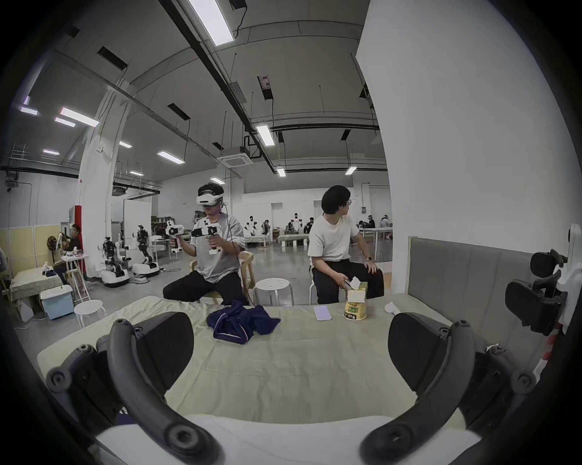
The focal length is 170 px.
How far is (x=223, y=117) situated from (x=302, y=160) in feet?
17.920

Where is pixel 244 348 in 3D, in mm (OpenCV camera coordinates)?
(-192, 472, 588)

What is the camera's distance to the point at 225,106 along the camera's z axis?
478.7 cm

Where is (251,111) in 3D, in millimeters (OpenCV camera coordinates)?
(-1519, -4598, 5342)

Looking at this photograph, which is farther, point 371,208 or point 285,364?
point 371,208

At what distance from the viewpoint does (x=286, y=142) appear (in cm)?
816.3

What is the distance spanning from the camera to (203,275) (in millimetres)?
1268

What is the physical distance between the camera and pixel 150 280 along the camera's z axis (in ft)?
8.854

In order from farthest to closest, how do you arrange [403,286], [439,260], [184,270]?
[184,270] → [403,286] → [439,260]

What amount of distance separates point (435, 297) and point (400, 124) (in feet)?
4.125

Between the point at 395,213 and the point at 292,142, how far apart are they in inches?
327.50

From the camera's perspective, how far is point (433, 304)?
0.684 metres

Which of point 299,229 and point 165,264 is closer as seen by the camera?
point 165,264

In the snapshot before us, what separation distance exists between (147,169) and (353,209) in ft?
42.339

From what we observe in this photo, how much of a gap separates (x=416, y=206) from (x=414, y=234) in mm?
208

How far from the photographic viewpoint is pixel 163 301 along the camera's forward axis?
0.967 meters

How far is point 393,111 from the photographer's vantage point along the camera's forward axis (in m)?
1.055

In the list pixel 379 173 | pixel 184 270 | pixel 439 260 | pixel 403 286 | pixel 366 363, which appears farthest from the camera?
pixel 379 173

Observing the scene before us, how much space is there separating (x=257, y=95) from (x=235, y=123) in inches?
75.95

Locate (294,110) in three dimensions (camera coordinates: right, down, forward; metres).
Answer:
(0.103, -4.675, 5.513)

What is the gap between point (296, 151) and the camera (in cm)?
923.4

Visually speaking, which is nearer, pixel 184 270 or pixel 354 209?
pixel 184 270

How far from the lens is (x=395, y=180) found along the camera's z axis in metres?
1.293
